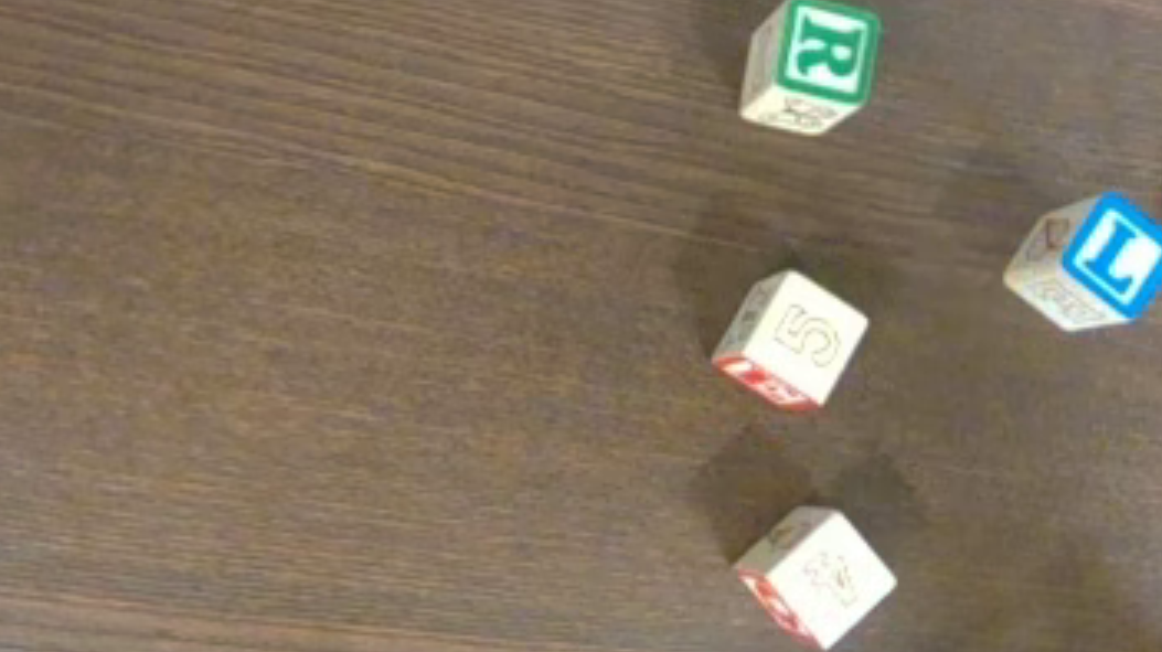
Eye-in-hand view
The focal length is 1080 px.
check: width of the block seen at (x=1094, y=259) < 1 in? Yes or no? No.
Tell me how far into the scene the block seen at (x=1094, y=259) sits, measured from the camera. About 33.3 cm from the camera.
